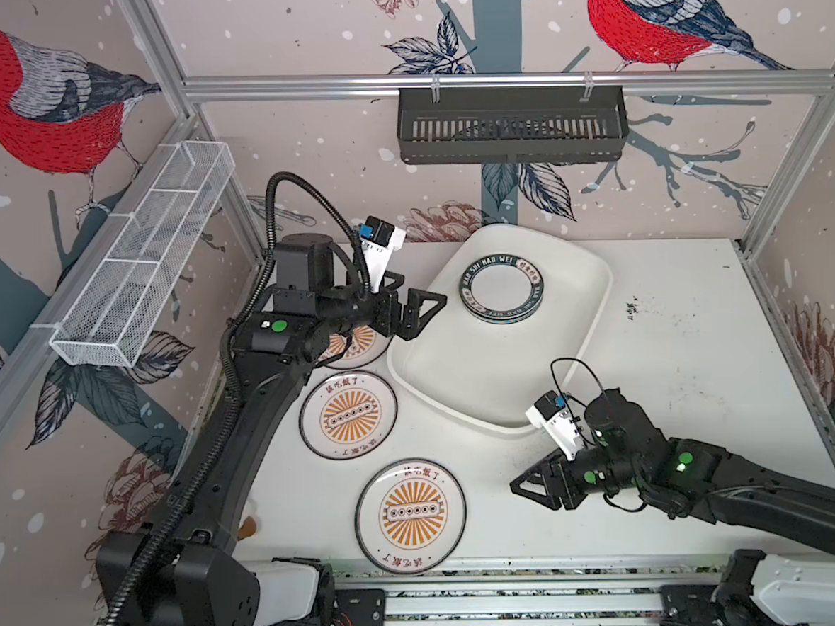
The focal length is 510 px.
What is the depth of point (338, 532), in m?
0.822
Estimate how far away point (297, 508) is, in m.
0.849
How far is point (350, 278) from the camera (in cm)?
70.8
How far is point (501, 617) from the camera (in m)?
0.760
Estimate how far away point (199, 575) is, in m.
0.383
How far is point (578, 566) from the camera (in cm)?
81.5
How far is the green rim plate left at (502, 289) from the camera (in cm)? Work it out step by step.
True size ≈ 18.6 cm
Edges: (459, 289), (545, 289)
Size in pixels = 545 - 459 = 86 px
Distance from the camera = focal length · true size / size in pixels = 510 · 18.6 / 86 = 110.3 cm
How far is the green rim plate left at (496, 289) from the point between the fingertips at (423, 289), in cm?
38.5
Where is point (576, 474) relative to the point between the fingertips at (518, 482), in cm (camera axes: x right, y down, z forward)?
7.0, -3.9, -7.5
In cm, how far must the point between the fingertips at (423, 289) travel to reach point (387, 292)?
11.1
